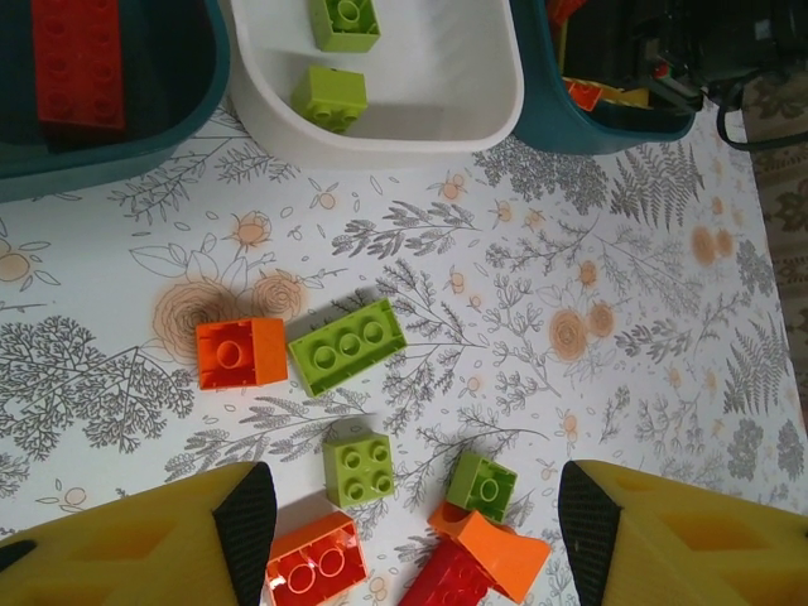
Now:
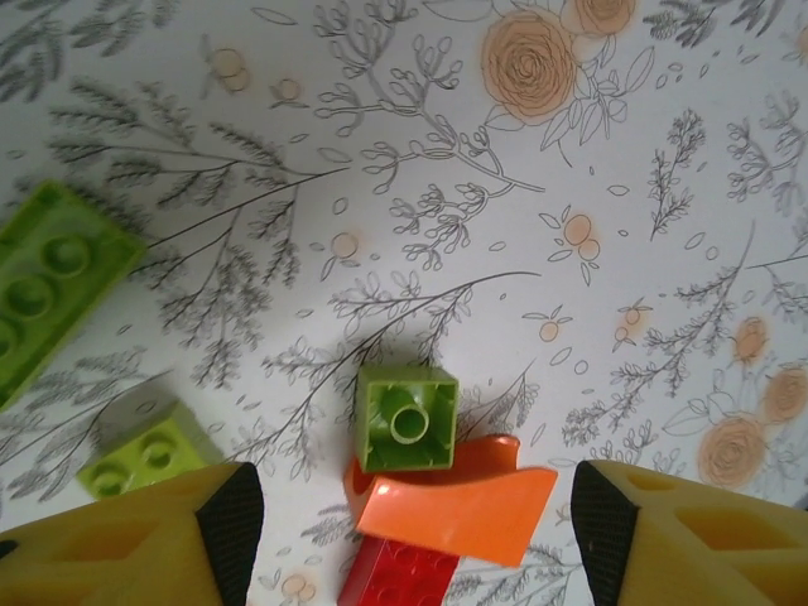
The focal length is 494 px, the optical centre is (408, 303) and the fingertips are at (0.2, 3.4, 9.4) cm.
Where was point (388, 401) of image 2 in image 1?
[480, 473]
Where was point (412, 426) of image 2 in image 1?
[489, 492]
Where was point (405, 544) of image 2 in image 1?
[473, 562]
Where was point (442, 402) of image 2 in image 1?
[506, 484]
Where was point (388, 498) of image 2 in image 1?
[477, 524]
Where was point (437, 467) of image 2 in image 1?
[496, 521]
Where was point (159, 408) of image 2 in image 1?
[362, 432]
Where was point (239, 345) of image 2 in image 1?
[411, 414]
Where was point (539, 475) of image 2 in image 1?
[543, 544]
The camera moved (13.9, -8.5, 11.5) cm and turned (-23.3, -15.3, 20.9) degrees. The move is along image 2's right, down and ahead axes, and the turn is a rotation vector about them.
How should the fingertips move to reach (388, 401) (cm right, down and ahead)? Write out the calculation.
Match in image 1: (480, 473)
Lens distortion: small
Corrected for the turn = (480, 473) rotated by (23.3, 15.3, -20.9) degrees = (639, 211)
Disparity in x = 639 - 388 = 251 px
Pixels from centre = 639 - 408 = 231 px
Depth = (focal length * move right - pixels from centre * move ahead) / disparity = (494 * 13.9 - 231 * 11.5) / 251 = (6866.6 - 2656.5) / 251 = 4210.1 / 251 = 16.8 cm
Right of the camera = (x - centre x) * depth / focal length = (388 - 408) * 16.8 / 494 = -0.7 cm
Down from the camera = (y - centre y) * depth / focal length = (401 - 303) * 16.8 / 494 = 3.3 cm
Offset = (right, down, depth) - fingertips = (-0.7, 3.3, 16.8) - (0.2, 3.4, 9.4) = (-0.9, -0.1, 7.4) cm
Between the fingers? no
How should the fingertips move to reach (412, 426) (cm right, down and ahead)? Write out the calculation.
Match in image 1: (489, 492)
Lens distortion: small
Corrected for the turn = (489, 492) rotated by (23.3, 15.3, -20.9) degrees = (654, 226)
Disparity in x = 654 - 412 = 242 px
Pixels from centre = 654 - 408 = 246 px
Depth = (focal length * move right - pixels from centre * move ahead) / disparity = (494 * 13.9 - 246 * 11.5) / 242 = (6866.6 - 2829) / 242 = 4037.6 / 242 = 16.7 cm
Right of the camera = (x - centre x) * depth / focal length = (412 - 408) * 16.7 / 494 = 0.1 cm
Down from the camera = (y - centre y) * depth / focal length = (426 - 303) * 16.7 / 494 = 4.2 cm
Offset = (right, down, depth) - fingertips = (0.1, 4.2, 16.7) - (0.2, 3.4, 9.4) = (-0.1, 0.8, 7.3) cm
Between the fingers? no
